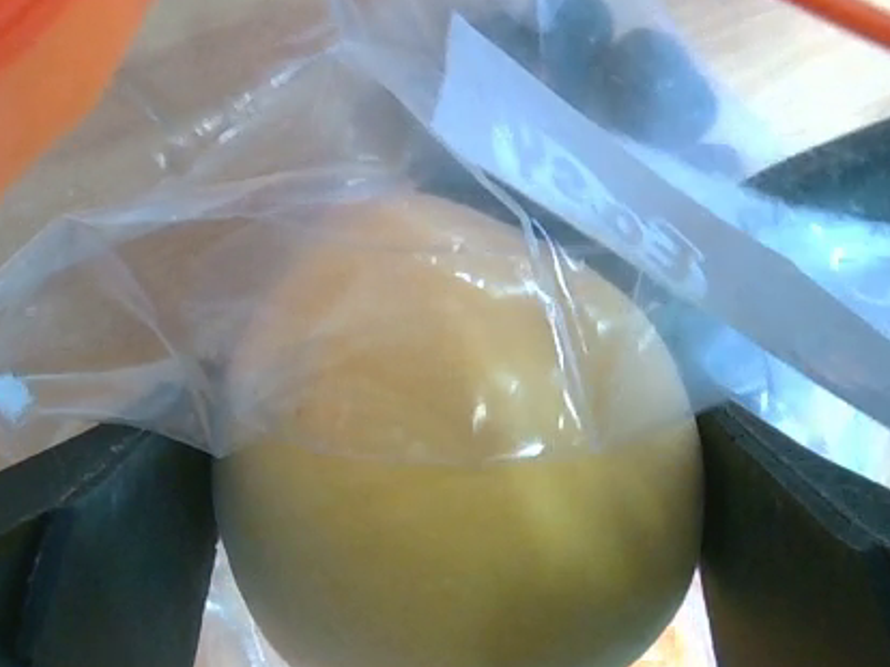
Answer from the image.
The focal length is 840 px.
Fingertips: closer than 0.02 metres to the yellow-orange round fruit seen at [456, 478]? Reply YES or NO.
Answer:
NO
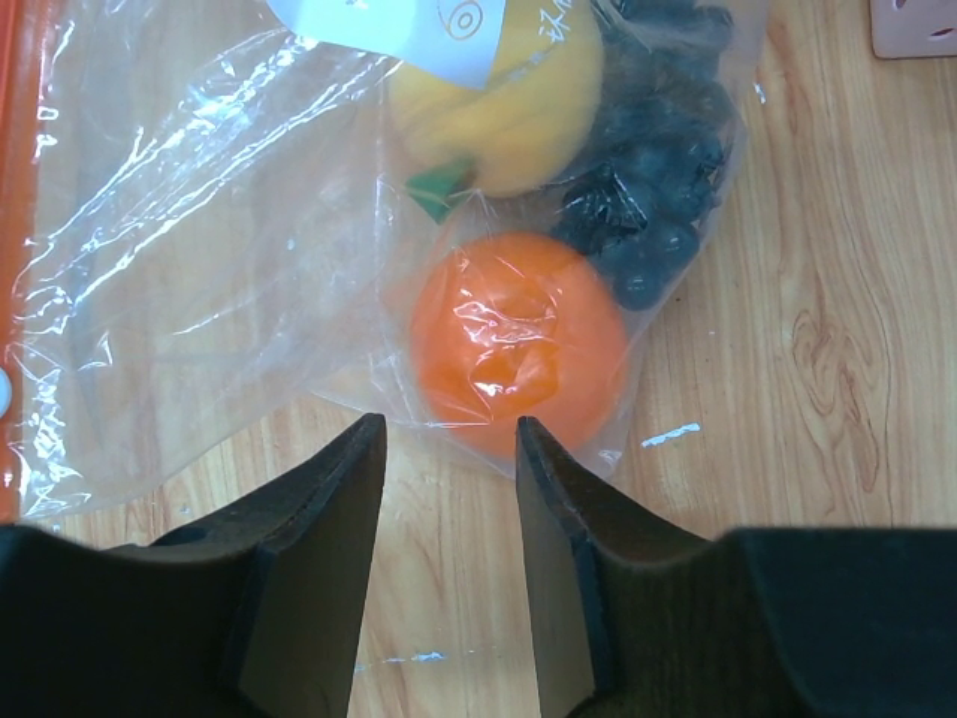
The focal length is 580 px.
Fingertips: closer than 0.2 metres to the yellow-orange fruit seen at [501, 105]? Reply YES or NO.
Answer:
YES
